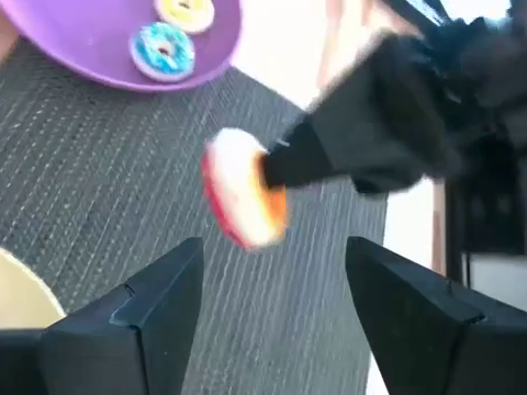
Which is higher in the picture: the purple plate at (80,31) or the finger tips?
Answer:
the purple plate at (80,31)
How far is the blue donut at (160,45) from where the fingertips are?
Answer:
22.7 cm
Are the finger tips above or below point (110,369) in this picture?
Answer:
above
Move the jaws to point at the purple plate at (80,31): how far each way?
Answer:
left 13.8 cm and up 8.0 cm
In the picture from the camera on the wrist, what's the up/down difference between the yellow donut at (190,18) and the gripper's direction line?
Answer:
up 9.3 cm
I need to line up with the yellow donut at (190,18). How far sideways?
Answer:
left 6.2 cm
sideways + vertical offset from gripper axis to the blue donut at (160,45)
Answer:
left 8.0 cm and up 7.0 cm
